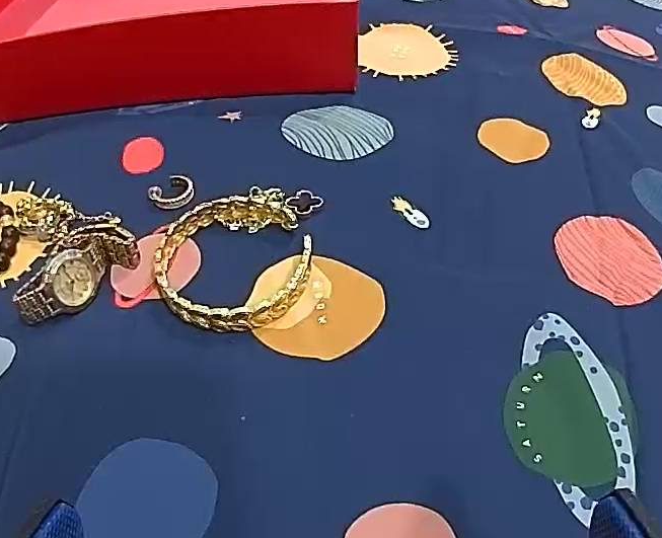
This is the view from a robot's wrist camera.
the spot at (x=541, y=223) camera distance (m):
0.24
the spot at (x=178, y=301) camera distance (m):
0.20
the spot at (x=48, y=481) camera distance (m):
0.17
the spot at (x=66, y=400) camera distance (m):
0.19
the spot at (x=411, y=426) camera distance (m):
0.18
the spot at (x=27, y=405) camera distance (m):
0.18
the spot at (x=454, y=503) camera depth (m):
0.16
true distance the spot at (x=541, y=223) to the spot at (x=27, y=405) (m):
0.20
